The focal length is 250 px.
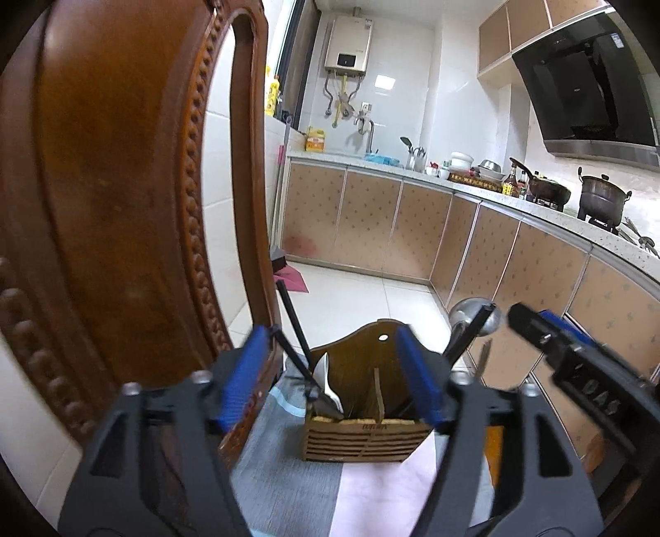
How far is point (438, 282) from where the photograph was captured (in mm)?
1675

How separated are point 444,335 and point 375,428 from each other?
4.117 feet

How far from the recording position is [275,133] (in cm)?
118.0

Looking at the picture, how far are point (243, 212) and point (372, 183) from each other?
149.9 cm

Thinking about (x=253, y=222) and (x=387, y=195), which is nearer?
(x=253, y=222)

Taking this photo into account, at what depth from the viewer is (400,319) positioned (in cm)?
140.8

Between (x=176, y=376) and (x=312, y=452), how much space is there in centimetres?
20.2

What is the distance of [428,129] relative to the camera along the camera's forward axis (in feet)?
5.50

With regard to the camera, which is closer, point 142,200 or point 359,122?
point 142,200

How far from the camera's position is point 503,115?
1.37 metres

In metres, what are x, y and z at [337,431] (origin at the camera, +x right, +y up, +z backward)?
(0.008, -0.171, -0.219)

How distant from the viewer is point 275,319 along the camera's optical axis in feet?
1.07

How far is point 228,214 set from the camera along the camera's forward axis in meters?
0.91

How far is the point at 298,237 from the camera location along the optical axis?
6.057 feet

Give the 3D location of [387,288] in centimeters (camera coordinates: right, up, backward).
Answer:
(41.2, -17.4, -174.6)

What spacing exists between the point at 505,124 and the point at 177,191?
7.045 feet

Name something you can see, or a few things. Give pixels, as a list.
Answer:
- black range hood [586,87]
- pink-grey cloth [371,495]
- water heater [349,43]

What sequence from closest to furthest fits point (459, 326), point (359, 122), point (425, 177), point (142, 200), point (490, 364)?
1. point (142, 200)
2. point (459, 326)
3. point (490, 364)
4. point (425, 177)
5. point (359, 122)
